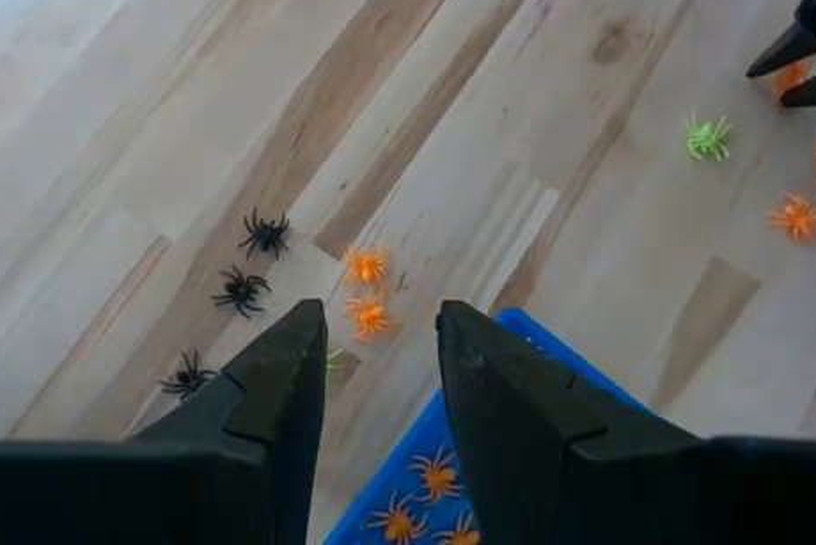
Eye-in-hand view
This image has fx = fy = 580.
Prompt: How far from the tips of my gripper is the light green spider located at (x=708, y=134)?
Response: 13.6 inches

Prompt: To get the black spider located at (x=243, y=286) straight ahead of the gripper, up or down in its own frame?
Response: Down

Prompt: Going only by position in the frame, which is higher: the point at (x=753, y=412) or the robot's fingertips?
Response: The robot's fingertips

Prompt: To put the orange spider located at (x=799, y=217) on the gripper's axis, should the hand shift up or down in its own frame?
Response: Down

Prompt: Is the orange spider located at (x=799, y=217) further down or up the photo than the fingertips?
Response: Up

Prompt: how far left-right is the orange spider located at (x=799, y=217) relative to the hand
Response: Right by 10.7 inches

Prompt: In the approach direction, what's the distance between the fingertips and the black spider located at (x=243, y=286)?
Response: 8.4 inches

